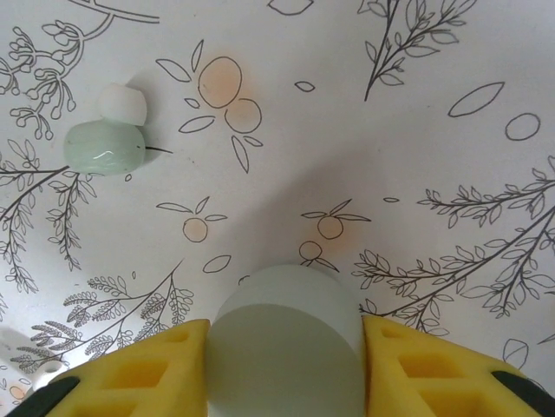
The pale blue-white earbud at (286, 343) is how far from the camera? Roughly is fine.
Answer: The depth is 8 cm.
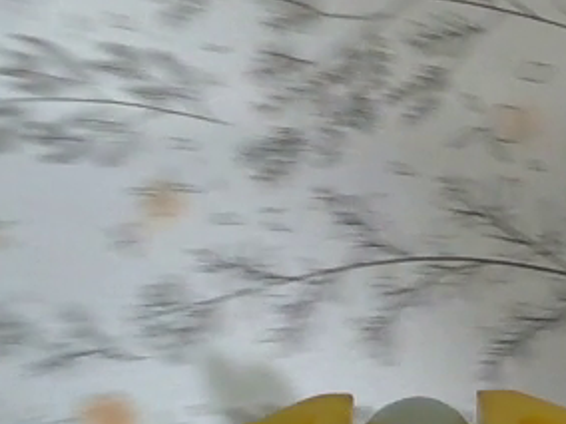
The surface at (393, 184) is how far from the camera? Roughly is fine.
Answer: The depth is 19 cm.
